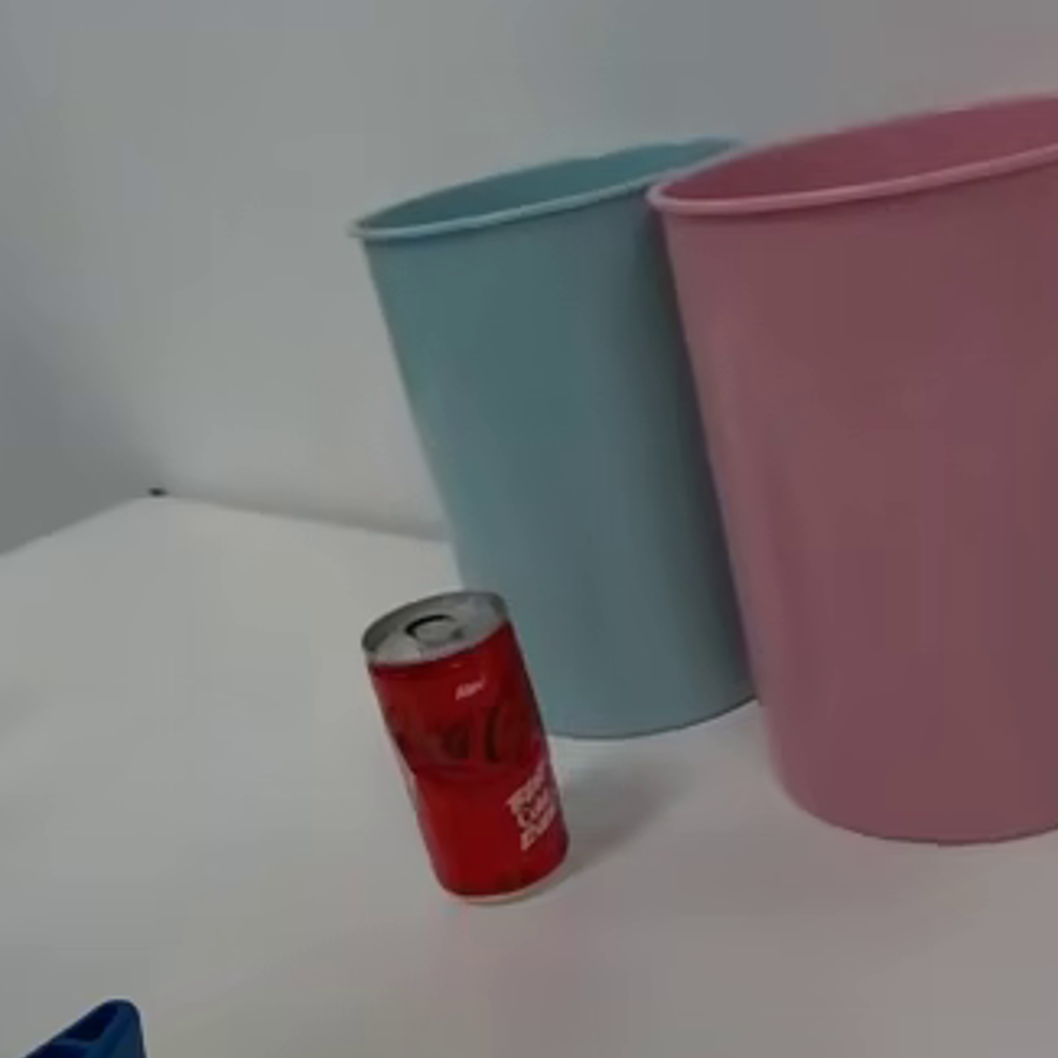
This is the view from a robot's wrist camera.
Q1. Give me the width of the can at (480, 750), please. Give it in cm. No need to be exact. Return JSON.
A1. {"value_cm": 5}

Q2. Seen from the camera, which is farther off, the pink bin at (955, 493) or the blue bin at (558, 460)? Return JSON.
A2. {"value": "blue bin"}

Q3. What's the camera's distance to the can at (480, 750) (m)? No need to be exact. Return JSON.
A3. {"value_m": 0.44}

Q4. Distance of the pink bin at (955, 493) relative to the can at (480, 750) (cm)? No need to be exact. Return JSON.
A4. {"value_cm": 18}

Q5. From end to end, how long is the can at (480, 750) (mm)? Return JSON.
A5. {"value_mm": 110}

